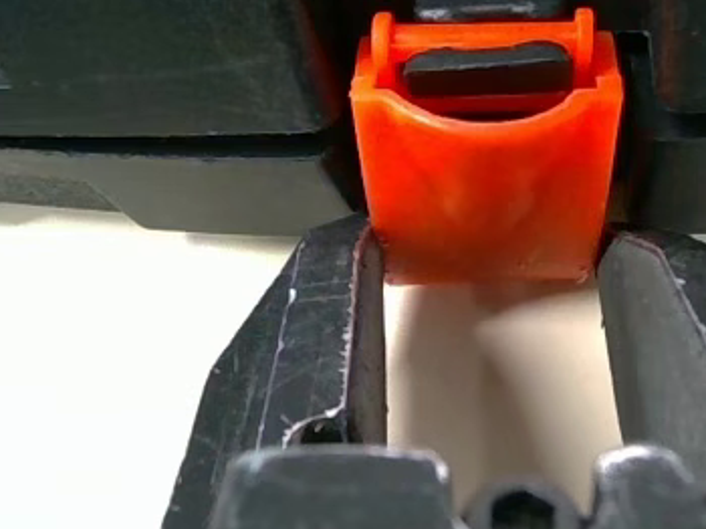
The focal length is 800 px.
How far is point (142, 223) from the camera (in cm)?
12.0
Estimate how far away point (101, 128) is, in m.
0.092
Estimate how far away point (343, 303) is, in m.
0.078
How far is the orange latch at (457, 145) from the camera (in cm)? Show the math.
True size ≈ 2.7 cm
Endpoints: (360, 147), (614, 143)
Size in pixels = √((614 − 360)² + (147 − 143)²) = 254 px
Depth = focal length × true size ÷ size in pixels = 800 × 2.7 ÷ 254 = 8.5 cm
